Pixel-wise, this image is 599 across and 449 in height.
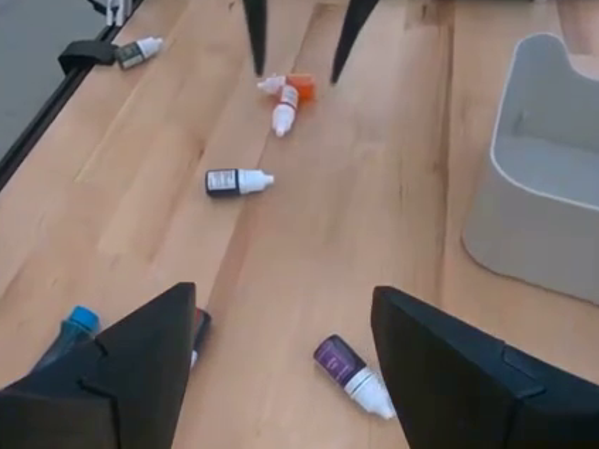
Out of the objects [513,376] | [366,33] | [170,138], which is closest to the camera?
[513,376]

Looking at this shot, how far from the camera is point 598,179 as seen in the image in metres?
0.336

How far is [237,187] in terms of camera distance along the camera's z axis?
0.324m

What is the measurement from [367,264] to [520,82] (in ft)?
0.511

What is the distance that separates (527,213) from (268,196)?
166mm

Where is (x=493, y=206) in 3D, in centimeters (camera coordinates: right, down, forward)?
(10.1, -1.0, 25.3)

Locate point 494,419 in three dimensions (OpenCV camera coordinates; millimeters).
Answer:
(26, 26, 65)

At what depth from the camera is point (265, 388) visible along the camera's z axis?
0.835ft

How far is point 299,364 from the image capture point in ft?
0.860

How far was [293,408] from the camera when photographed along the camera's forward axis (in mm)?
248

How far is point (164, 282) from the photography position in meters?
0.294

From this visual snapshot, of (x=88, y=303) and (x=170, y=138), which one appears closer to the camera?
(x=88, y=303)

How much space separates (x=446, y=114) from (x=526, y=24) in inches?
5.96

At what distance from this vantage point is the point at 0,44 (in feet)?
6.034

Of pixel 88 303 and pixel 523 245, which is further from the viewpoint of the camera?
pixel 88 303

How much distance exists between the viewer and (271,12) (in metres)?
0.481

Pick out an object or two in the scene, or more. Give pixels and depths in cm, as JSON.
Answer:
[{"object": "black vial", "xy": [237, 182], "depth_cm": 32.4}, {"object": "purple vial", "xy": [353, 368], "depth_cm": 24.4}]

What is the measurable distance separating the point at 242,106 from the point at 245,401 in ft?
0.807
